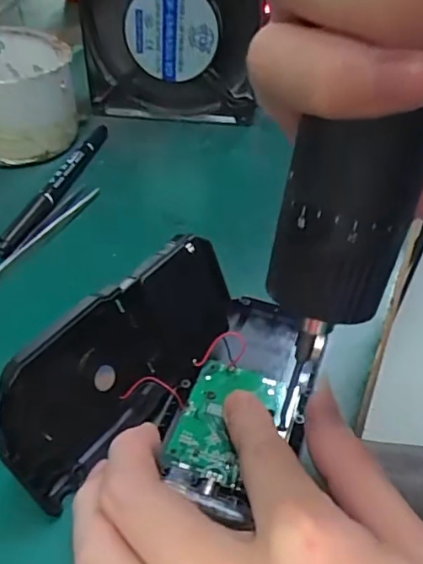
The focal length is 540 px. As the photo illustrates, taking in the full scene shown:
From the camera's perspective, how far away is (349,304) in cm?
14.5

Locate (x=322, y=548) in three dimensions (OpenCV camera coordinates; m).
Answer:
(0.027, 0.065, 0.126)

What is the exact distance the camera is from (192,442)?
21.0 centimetres

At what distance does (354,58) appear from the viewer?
116 millimetres

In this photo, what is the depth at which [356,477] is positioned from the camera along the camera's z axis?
16.7 centimetres

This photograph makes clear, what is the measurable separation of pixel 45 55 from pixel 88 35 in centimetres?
3.7

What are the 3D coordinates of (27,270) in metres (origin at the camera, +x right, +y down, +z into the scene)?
(-0.098, -0.006, 0.285)

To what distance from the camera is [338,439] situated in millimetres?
178

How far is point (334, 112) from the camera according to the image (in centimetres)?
12.3

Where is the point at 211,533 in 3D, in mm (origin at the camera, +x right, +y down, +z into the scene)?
(0, 72, 147)

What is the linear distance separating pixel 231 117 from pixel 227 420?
25.9 centimetres

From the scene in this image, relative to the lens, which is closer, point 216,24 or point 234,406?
point 234,406

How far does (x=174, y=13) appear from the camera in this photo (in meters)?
0.36

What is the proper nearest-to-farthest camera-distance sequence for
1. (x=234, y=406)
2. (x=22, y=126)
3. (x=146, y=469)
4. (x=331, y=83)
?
1. (x=331, y=83)
2. (x=146, y=469)
3. (x=234, y=406)
4. (x=22, y=126)

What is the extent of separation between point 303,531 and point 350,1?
0.390 feet

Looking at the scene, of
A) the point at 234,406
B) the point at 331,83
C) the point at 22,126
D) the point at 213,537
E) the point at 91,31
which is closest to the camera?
the point at 331,83

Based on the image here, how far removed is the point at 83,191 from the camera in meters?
0.34

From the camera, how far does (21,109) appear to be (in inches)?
13.12

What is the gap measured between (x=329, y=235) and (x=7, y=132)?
0.880ft

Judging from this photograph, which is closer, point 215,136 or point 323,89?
point 323,89

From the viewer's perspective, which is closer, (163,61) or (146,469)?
(146,469)

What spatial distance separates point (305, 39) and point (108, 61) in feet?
1.03
